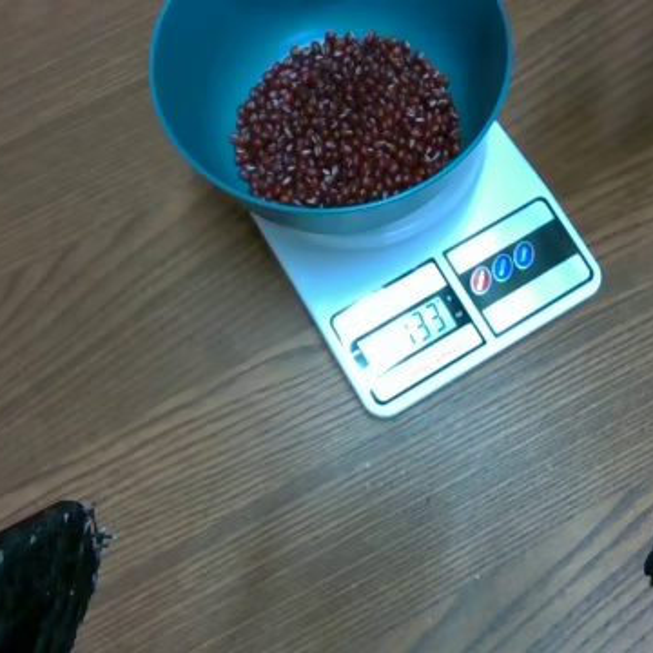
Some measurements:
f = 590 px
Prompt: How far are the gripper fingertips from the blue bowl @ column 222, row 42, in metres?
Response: 0.297 metres

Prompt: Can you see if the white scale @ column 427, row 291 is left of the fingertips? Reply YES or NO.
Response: NO

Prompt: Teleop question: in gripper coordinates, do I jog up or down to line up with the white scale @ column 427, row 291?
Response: down

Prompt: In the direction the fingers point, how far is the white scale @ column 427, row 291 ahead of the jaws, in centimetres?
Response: 23.0 centimetres

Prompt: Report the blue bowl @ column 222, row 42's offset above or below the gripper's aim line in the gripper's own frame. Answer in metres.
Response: up by 0.072 metres

